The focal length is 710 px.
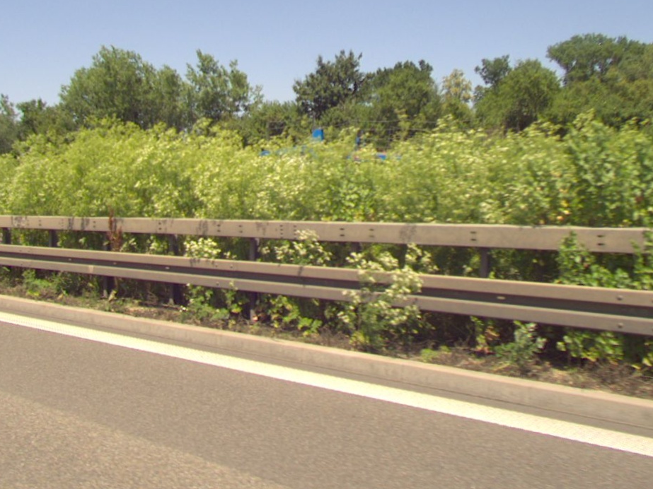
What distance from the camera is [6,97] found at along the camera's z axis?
61.8 m

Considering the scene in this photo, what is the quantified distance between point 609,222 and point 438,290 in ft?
4.59

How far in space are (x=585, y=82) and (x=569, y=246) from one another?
28.9 meters

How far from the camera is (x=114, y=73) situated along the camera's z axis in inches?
1832

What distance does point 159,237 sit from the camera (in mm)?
9003

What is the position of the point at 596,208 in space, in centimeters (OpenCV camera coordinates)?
(207, -28, 569)

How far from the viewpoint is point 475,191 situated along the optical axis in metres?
6.46

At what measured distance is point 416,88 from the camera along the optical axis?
36.1 meters

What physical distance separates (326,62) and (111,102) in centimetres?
1804

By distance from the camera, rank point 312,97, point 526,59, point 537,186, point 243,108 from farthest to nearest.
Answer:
point 243,108
point 312,97
point 526,59
point 537,186

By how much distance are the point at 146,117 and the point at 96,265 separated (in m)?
42.2

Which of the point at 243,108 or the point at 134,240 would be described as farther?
the point at 243,108

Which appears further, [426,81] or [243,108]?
[243,108]

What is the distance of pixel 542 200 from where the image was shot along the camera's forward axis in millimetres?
6454

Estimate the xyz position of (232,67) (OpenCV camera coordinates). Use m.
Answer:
(-5.99, -10.93, 43.83)

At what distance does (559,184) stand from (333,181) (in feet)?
7.10

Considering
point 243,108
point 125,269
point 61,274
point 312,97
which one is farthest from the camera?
point 243,108

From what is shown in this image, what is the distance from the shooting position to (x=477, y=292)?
5.93 m

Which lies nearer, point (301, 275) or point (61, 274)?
point (301, 275)

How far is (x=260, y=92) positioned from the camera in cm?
4737

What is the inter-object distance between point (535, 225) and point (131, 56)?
150 ft

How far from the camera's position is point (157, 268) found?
818 cm

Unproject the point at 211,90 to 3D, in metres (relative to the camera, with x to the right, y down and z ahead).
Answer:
(-7.30, -9.48, 43.67)
